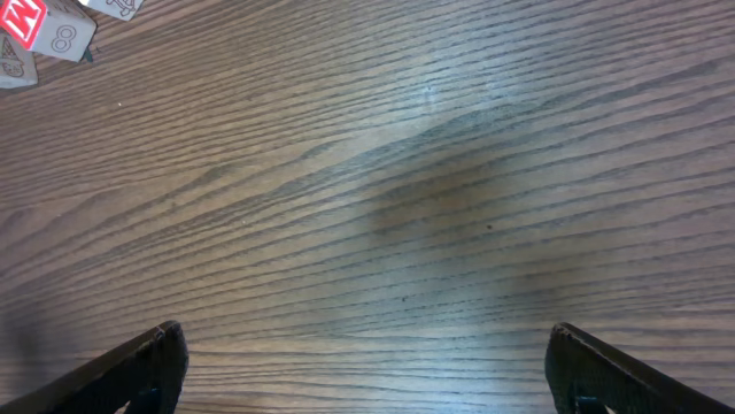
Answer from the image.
Q: Identify the one closer to the camera: the spot at pixel (547, 262) or the spot at pixel (357, 320).
A: Of the spot at pixel (547, 262) and the spot at pixel (357, 320), the camera is closer to the spot at pixel (547, 262).
Q: Tell me how far into the scene the spot at pixel (520, 205) sits, measured from the camera.
A: Relative to the camera, the spot at pixel (520, 205) sits at a depth of 19.9 cm.
Q: Give me the range from the camera to the spot at pixel (102, 110).
A: Looking through the camera, the spot at pixel (102, 110) is about 25.1 cm away.
Q: i need the depth for the spot at pixel (155, 260)
A: The camera is separated from the spot at pixel (155, 260) by 26.2 cm.
Q: how far is it the spot at pixel (680, 359) to the spot at pixel (102, 110)
A: Measured point to point, the spot at pixel (680, 359) and the spot at pixel (102, 110) are 37.7 cm apart.
Q: depth of the spot at pixel (680, 359)
A: Along the camera's viewing axis, the spot at pixel (680, 359) is 19.3 cm out.
Q: What distance is the spot at pixel (384, 319) from the camera at?
A: Measured from the camera, the spot at pixel (384, 319) is 22.9 cm away.
